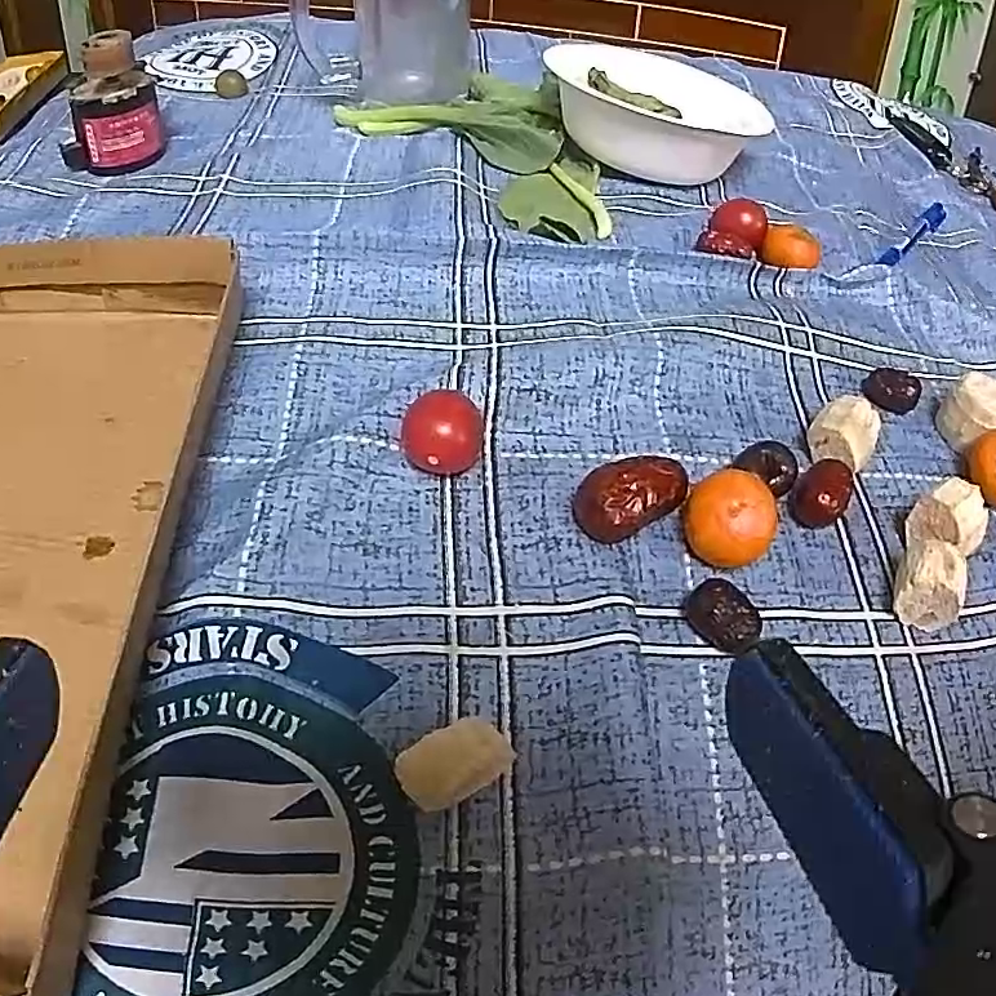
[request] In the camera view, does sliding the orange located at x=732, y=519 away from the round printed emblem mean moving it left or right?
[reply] right
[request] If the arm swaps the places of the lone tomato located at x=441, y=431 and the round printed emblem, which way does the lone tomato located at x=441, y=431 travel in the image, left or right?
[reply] left
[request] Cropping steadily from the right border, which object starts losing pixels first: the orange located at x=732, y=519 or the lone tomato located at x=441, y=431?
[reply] the orange
